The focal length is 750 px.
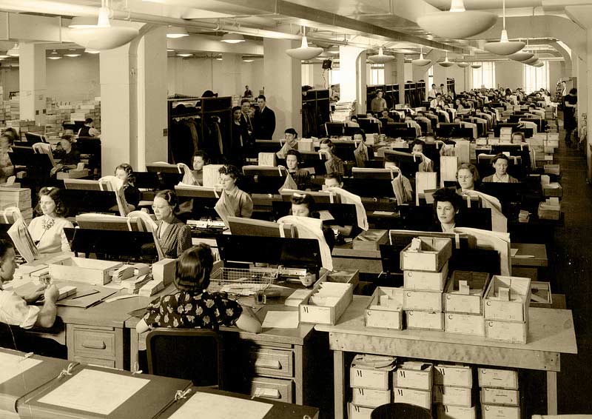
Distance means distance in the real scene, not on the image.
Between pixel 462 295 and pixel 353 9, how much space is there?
7.07 m

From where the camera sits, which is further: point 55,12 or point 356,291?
point 55,12

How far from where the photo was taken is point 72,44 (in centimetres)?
1548

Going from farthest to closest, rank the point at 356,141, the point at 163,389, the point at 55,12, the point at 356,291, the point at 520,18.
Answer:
the point at 520,18 → the point at 356,141 → the point at 55,12 → the point at 356,291 → the point at 163,389

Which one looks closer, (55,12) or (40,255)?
(40,255)

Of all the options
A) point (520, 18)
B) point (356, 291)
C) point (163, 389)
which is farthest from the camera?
point (520, 18)

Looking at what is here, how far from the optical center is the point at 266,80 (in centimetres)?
1595

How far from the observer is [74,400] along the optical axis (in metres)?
2.31

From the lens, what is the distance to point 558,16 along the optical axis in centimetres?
1638

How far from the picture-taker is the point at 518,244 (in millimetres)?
5844

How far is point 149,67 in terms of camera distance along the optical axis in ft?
35.3

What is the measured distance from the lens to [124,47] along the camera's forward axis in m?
10.4

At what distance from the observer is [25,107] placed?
639 inches

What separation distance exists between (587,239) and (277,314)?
6279 mm

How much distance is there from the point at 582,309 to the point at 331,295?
3147 millimetres

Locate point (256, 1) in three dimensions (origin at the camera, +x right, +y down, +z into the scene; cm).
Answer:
(-43, -227, 822)

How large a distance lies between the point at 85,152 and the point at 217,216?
553 cm

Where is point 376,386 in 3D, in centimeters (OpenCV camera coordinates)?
(40, 88, 377)

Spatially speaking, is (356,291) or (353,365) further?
(356,291)

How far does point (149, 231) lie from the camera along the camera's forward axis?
514 cm

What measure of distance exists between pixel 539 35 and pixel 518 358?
14775 millimetres

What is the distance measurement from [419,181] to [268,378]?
461cm

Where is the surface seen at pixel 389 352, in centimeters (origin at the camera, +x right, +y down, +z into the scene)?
(46, 70, 373)
